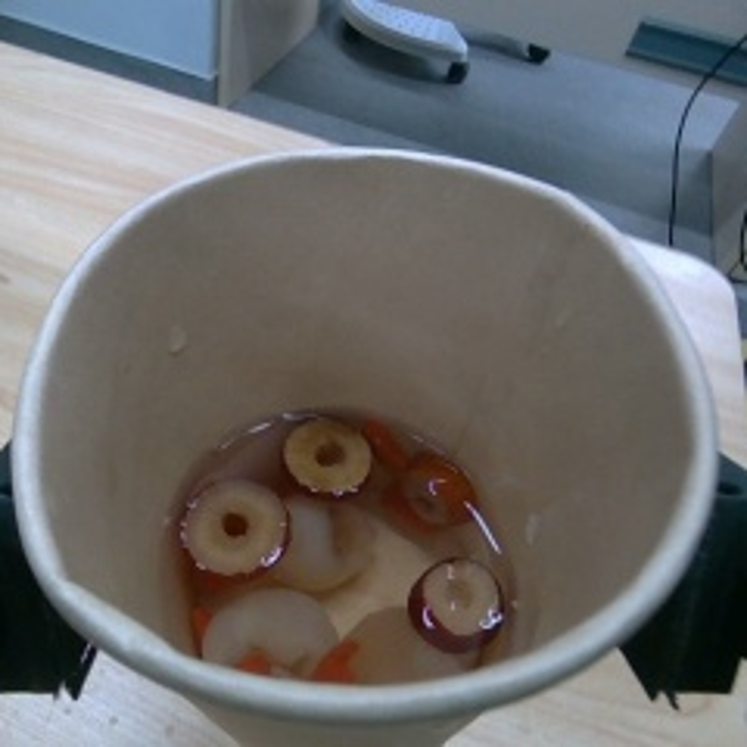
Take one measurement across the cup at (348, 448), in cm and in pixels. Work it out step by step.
Real span ~ 6.9 cm
Edges: (14, 448), (714, 448)
Span in the image = 714 - 14 = 700 px
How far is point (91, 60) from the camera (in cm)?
164.2
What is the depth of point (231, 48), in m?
1.523
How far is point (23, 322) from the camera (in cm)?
27.6
